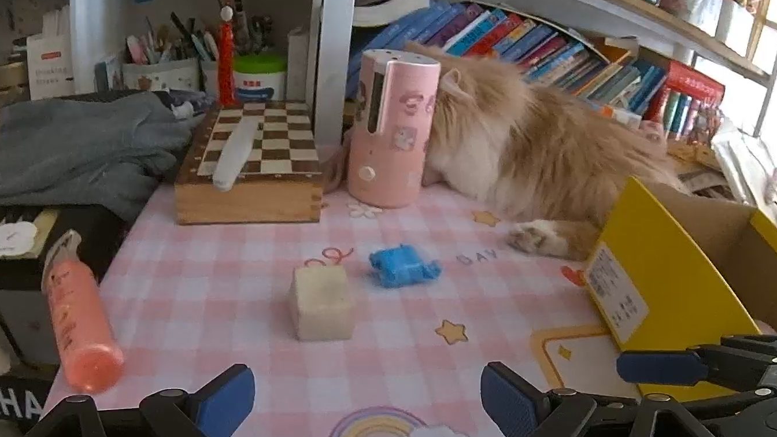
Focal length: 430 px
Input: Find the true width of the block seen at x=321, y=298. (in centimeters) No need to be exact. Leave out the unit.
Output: 4
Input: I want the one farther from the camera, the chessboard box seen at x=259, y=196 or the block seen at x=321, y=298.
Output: chessboard box
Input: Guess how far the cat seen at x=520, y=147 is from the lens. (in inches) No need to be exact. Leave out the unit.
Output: 19
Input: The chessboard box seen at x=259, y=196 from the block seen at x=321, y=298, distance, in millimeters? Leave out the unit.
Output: 149
